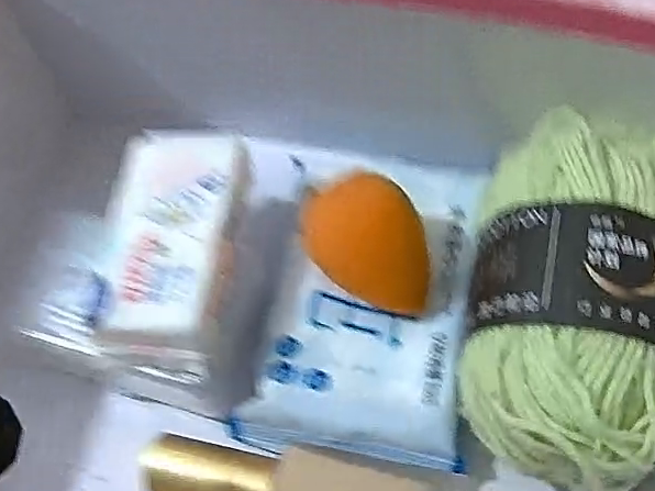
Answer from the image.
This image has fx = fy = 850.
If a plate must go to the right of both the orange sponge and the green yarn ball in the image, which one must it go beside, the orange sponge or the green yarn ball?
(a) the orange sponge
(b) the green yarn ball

(b) the green yarn ball

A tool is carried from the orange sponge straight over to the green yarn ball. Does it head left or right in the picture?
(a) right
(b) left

(a) right

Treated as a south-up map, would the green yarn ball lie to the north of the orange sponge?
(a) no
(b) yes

(b) yes

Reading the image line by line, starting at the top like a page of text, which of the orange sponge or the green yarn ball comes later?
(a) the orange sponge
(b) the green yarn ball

(b) the green yarn ball

